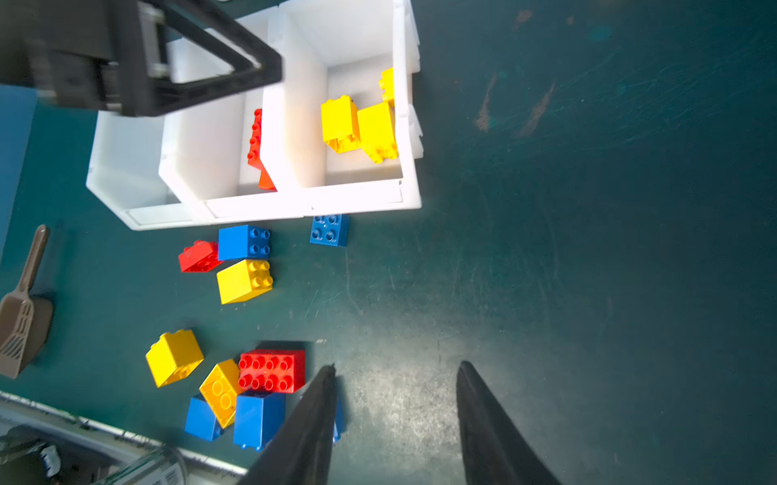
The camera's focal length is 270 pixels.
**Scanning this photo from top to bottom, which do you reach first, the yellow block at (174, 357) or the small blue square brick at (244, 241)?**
the small blue square brick

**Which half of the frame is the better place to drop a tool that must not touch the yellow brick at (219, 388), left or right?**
right

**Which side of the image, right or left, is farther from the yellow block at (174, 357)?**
right

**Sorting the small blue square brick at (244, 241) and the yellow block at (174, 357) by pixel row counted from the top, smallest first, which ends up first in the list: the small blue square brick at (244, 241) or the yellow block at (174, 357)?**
the small blue square brick

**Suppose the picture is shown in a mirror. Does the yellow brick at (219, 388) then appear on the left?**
no

